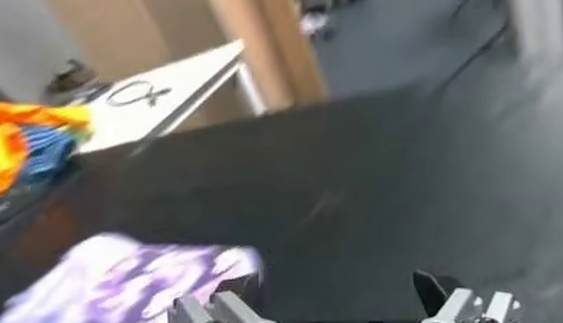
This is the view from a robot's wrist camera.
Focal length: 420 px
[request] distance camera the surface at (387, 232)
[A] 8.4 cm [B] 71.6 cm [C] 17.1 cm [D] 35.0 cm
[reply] D
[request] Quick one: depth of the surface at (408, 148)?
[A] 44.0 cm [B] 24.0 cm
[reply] A
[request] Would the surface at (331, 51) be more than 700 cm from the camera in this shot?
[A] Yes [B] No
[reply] B
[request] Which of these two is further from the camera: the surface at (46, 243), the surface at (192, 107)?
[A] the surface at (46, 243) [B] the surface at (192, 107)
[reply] B
